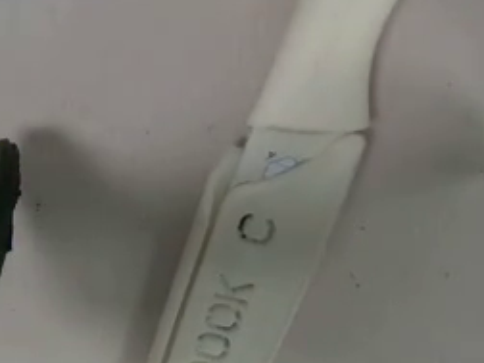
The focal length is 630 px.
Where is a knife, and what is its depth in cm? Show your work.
Location: (279, 246)
Endpoints: (239, 145), (349, 189)
Apparent size = sqrt((349 - 239)**2 + (189 - 145)**2) = 118 px
True size ~ 2.7 cm
Distance = focal length * true size / apparent size = 630 * 2.7 / 118 = 14.4 cm
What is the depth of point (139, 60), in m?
0.14
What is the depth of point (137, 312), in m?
0.15
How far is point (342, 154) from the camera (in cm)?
13.8
